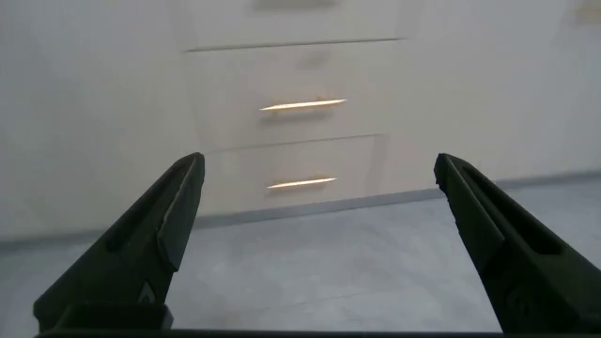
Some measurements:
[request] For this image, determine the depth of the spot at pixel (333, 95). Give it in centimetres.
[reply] 65.0 centimetres
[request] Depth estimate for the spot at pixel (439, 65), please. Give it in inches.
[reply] 25.4 inches
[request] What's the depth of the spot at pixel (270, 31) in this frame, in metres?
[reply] 0.534 metres
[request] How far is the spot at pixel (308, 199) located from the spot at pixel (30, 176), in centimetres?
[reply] 65.0 centimetres
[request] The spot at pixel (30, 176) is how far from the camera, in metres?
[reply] 0.654 metres
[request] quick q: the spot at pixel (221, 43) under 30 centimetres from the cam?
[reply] no
